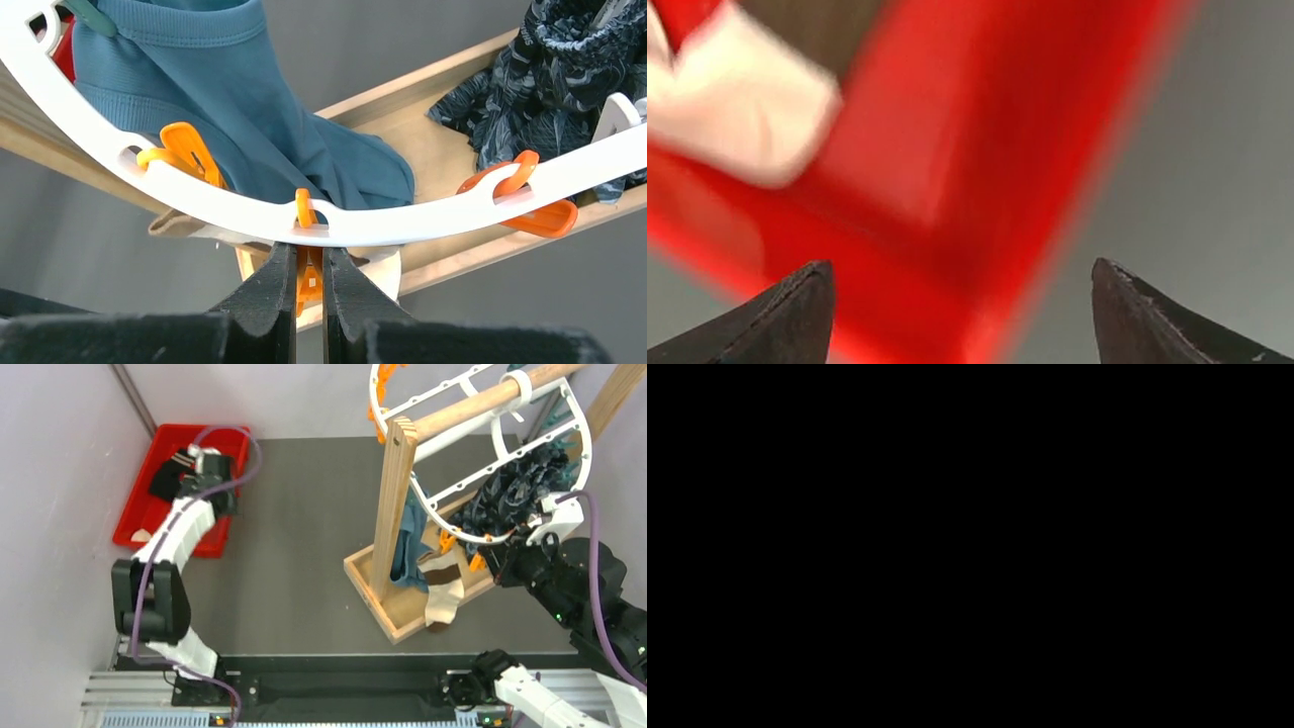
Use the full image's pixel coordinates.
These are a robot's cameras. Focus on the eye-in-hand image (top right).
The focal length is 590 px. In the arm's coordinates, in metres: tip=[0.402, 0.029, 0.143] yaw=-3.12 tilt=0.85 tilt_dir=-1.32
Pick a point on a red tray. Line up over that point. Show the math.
Red tray: pixel (980, 200)
Spot straight below the gripper: (1031, 229)
Offset right in the image: about -0.024 m
Offset up in the image: about 0.014 m
Image right, in the arm's axes = (cos(yaw), sin(yaw)) = (cos(-3.12), sin(-3.12)) = (-1.000, -0.022)
Image up, in the arm's axes = (-sin(yaw), cos(yaw)) = (0.022, -1.000)
Move = offset right * image right + offset up * image up = -0.024 * (-1.000, -0.022) + 0.014 * (0.022, -1.000) = (0.024, -0.013) m
New position = tip + move = (0.402, 0.029) + (0.024, -0.013) = (0.426, 0.016) m
Distance to move = sqrt(0.024^2 + (-0.013)^2) = 0.027 m
Lined up before moving (within 0.02 m)? 0.027 >= 0.02, so no
